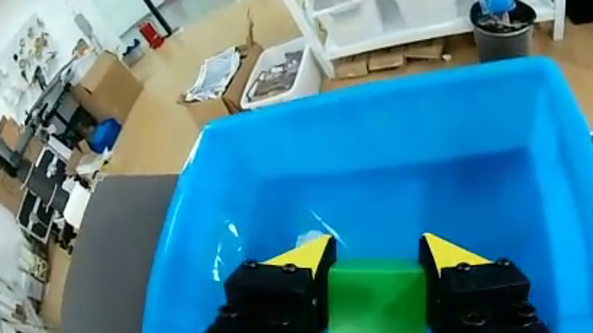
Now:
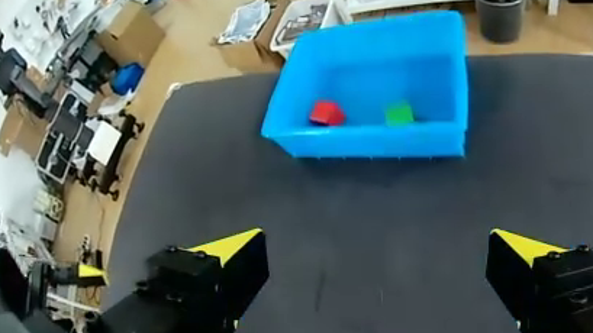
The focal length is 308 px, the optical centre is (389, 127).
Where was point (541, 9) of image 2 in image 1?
[544, 34]
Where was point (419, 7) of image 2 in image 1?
[409, 48]
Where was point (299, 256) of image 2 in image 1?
out of view
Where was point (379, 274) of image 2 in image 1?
out of view
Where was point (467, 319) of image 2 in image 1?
out of view
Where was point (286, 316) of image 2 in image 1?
out of view
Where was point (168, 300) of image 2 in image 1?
on the gripper
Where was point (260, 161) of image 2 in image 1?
out of view
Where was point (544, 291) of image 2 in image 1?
on the gripper
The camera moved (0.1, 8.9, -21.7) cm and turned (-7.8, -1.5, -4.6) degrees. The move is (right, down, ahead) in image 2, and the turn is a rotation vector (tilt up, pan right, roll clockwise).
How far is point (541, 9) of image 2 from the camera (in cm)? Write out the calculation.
In image 1: (544, 34)
Lens distortion: too large to triangulate
Depth by eye ≈ 139.0 cm
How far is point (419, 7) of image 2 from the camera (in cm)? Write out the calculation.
In image 1: (409, 48)
Lens distortion: too large to triangulate
Depth by eye ≈ 154.0 cm
